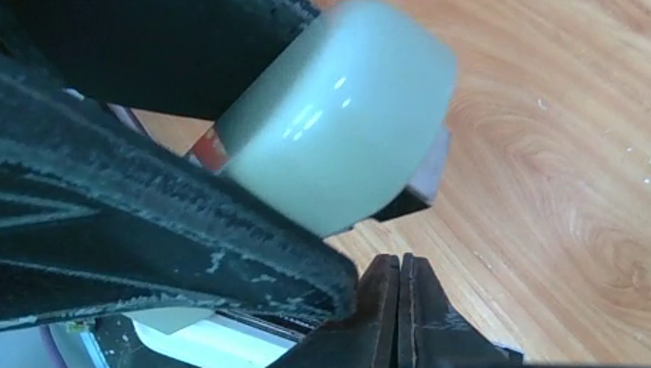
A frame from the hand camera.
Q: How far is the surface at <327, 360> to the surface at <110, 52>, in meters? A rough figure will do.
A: Approximately 0.06 m.
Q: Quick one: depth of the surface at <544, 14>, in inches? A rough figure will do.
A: Approximately 13 in.
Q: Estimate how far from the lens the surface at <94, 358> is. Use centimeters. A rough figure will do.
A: Approximately 45 cm.
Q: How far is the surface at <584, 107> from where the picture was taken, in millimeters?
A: Approximately 303 mm.
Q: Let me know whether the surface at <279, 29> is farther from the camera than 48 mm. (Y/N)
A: Y.
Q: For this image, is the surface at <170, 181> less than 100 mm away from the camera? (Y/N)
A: Y.
